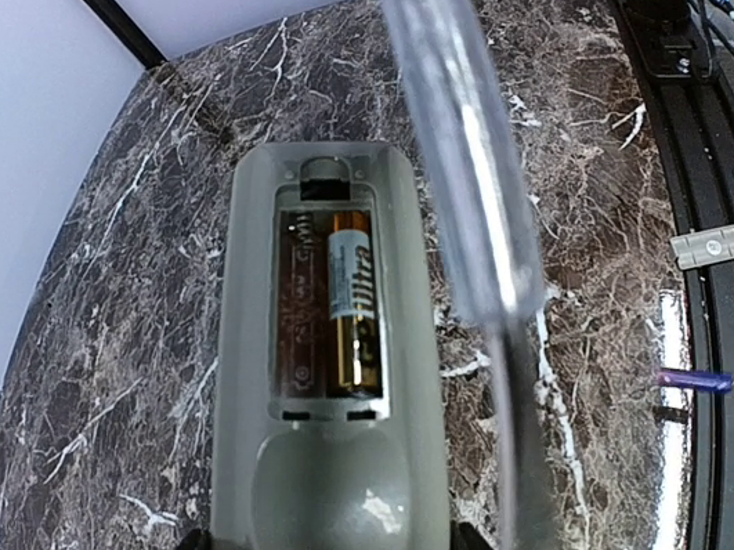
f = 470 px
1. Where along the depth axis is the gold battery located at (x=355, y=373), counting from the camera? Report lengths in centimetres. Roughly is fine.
roughly 10 centimetres
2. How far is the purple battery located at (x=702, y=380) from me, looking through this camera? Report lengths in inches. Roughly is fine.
roughly 8 inches
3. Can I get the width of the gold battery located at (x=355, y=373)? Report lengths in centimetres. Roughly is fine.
roughly 1 centimetre
